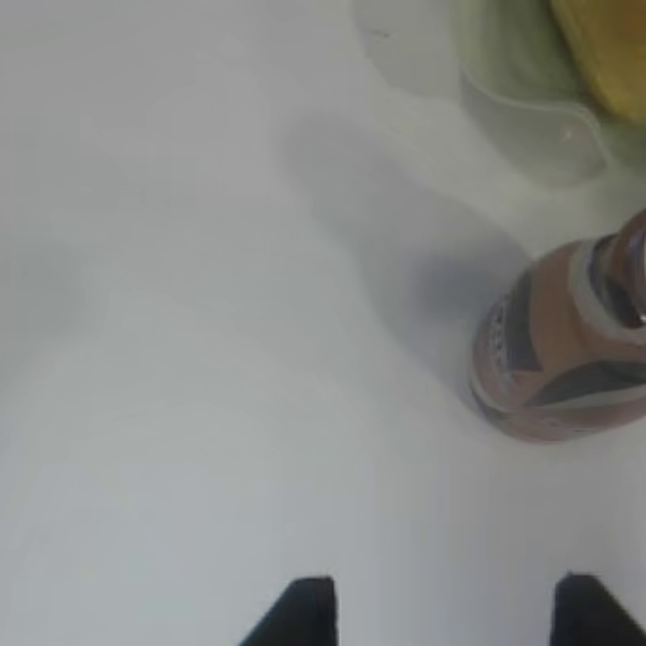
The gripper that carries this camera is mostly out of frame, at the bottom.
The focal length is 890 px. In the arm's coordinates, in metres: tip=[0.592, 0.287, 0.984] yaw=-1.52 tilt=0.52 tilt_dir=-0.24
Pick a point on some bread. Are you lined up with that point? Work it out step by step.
Bread: pixel (639, 49)
Where the gripper would land: (342, 564)
Gap right in the picture ~ 0.095 m
Gap up in the picture ~ 0.179 m
Picture right, in the arm's axes = (cos(yaw), sin(yaw)) = (cos(-1.52), sin(-1.52)) = (0.051, -0.999)
Picture up, in the arm's axes = (-sin(yaw), cos(yaw)) = (0.999, 0.051)
Move = gap right * picture right + gap up * picture up = 0.095 * (0.051, -0.999) + 0.179 * (0.999, 0.051) = (0.184, -0.086) m
Target = tip + move = (0.592, 0.287) + (0.184, -0.086) = (0.776, 0.201) m
Length of the move = sqrt(0.184**2 + (-0.086)**2) = 0.203 m
Lined up (within 0.02 m)? 0.203 >= 0.02, so no
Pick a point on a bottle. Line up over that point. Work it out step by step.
Bottle: pixel (596, 336)
Where the gripper would land: (342, 564)
Gap right in the picture ~ 0.056 m
Gap up in the picture ~ 0.063 m
Picture right, in the arm's axes = (cos(yaw), sin(yaw)) = (cos(-1.52), sin(-1.52)) = (0.051, -0.999)
Picture up, in the arm's axes = (-sin(yaw), cos(yaw)) = (0.999, 0.051)
Move = gap right * picture right + gap up * picture up = 0.056 * (0.051, -0.999) + 0.063 * (0.999, 0.051) = (0.066, -0.053) m
Target = tip + move = (0.592, 0.287) + (0.066, -0.053) = (0.658, 0.234) m
Length of the move = sqrt(0.066**2 + (-0.053)**2) = 0.085 m
Lined up to begin with (within 0.02 m)? 0.085 >= 0.02, so no
